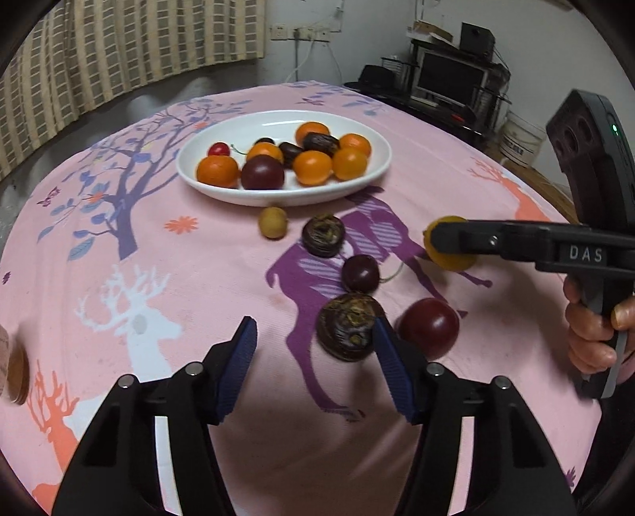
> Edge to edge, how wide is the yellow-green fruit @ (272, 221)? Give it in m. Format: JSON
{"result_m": 0.023}
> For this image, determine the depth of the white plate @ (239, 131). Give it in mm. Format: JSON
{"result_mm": 316}
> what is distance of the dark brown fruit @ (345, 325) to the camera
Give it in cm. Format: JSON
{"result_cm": 13.3}
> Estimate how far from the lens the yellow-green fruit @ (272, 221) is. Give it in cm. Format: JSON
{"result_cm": 18.5}
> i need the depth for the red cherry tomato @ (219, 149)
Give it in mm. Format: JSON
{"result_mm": 247}
